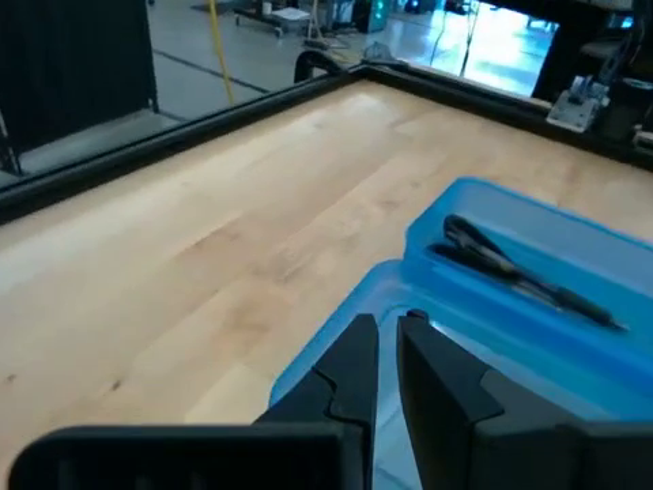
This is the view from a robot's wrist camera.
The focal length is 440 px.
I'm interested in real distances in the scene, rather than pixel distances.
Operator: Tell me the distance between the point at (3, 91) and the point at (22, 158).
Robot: 0.292 meters
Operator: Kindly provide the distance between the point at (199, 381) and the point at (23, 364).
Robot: 0.092 meters
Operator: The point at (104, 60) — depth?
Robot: 2.203 meters
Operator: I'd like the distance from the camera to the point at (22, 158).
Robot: 2.029 meters
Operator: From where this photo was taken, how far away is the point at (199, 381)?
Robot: 0.238 meters
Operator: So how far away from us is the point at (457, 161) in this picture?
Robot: 0.500 meters
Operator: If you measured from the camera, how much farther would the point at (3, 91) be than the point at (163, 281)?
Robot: 1.583 meters
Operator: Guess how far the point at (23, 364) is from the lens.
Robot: 0.235 meters
